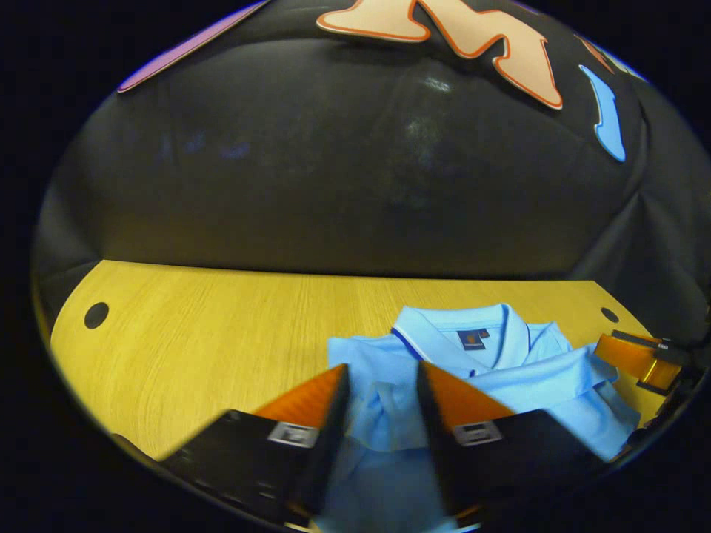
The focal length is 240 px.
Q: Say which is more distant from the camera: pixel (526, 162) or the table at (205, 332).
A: It's pixel (526, 162).
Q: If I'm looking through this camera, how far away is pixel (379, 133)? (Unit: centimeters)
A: Pixel (379, 133) sits about 17.9 centimeters away.
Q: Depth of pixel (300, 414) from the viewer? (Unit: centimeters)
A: Maybe 7.9 centimeters.
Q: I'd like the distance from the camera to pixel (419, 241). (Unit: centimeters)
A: Close to 25.5 centimeters.
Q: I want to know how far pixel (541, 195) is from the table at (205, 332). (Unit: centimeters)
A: The distance is about 41.9 centimeters.
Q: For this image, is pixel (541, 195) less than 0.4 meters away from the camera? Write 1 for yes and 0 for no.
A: 1
